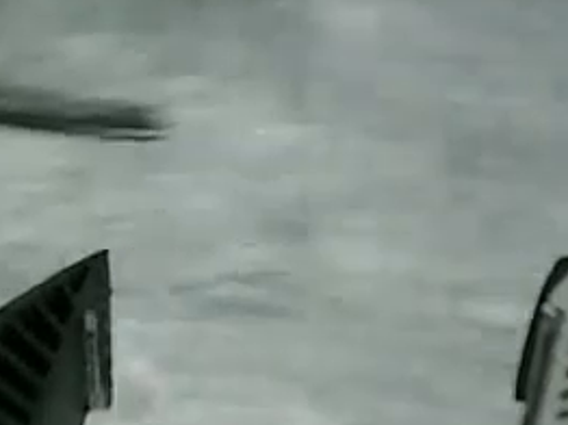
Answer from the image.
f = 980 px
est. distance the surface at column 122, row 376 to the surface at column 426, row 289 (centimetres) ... 5.4
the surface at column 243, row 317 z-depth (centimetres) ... 16.9
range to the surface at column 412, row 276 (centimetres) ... 17.1
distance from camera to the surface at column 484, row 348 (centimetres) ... 17.5
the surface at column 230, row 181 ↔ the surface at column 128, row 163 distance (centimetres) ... 1.7
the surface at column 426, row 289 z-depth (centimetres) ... 17.2
